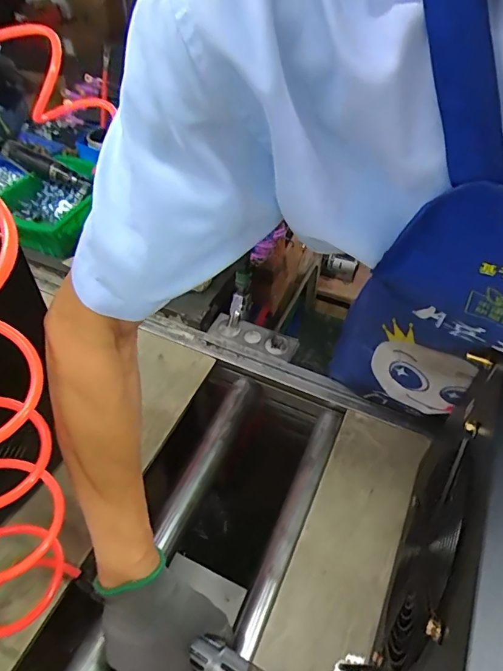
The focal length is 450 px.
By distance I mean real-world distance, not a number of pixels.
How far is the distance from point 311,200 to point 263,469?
982 millimetres

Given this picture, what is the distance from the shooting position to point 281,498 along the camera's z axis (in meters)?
1.16

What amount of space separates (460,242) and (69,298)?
27.4 cm

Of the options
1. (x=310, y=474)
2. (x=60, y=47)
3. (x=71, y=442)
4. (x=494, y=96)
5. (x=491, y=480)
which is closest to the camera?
(x=494, y=96)

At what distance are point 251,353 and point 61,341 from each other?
44.1cm

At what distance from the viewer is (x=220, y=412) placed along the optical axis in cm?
68.7

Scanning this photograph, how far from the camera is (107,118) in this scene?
3.669ft

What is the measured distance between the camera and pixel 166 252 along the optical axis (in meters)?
0.29

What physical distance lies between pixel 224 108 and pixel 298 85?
0.123 ft

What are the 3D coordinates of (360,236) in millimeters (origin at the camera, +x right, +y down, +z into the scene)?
(68, -61, 279)

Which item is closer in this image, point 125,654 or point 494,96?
point 494,96

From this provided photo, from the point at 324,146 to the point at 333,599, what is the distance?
1.594 feet

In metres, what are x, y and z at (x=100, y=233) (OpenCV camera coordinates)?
(-0.099, -0.067, 0.294)

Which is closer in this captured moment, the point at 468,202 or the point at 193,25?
the point at 193,25

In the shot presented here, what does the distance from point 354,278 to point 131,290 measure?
152.0 cm

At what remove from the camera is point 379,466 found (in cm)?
61.9

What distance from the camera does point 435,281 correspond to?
30.4 cm

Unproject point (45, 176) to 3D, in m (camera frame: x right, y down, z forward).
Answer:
(-0.445, -0.344, 0.972)

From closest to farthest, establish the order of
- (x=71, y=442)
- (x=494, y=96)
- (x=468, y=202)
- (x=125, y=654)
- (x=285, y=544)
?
(x=494, y=96) → (x=468, y=202) → (x=71, y=442) → (x=125, y=654) → (x=285, y=544)

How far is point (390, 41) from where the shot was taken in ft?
0.61

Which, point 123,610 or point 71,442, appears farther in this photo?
point 123,610

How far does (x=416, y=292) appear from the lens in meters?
0.33

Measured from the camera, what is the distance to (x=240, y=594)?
726 mm
